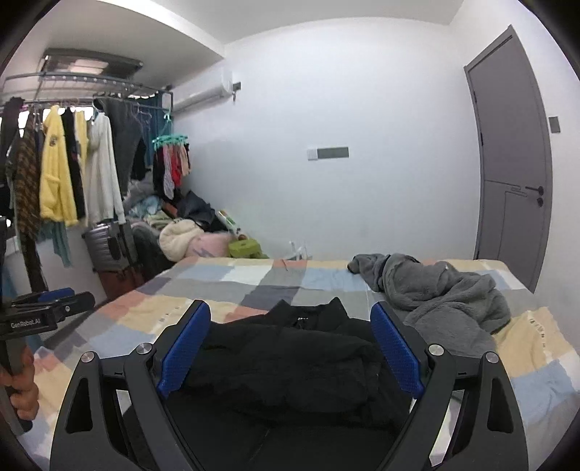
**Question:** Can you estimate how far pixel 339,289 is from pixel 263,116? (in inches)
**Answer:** 63.9in.

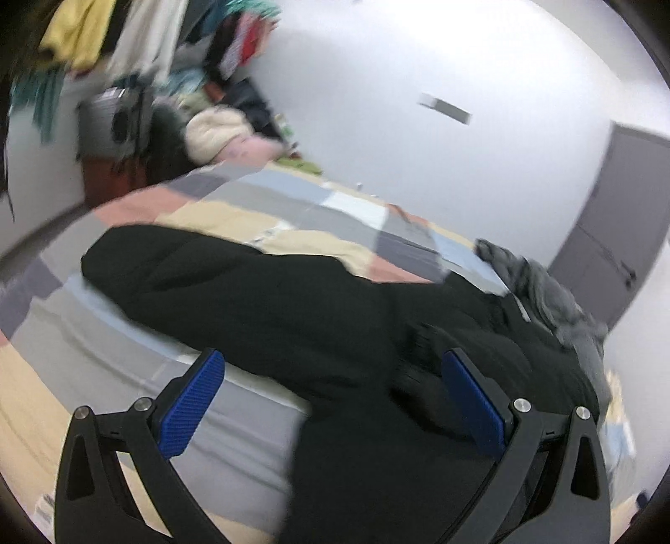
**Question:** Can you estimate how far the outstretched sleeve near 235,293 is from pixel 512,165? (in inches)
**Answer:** 74.3in.

